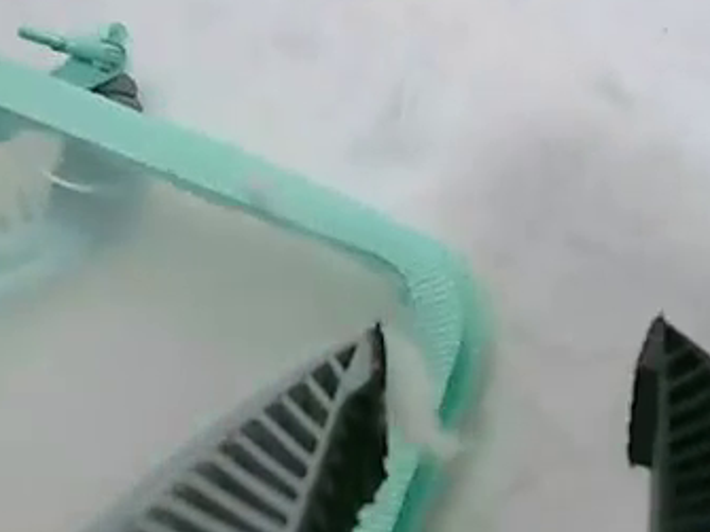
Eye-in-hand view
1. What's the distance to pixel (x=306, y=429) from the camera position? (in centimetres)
10.1 cm
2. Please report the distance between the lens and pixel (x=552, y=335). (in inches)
7.6 in
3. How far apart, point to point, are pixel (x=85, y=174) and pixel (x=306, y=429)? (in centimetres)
10.1 cm
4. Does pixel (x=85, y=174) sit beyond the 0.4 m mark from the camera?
no
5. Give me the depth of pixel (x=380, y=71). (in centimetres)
20.6 cm
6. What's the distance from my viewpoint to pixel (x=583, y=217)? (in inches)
7.6 in
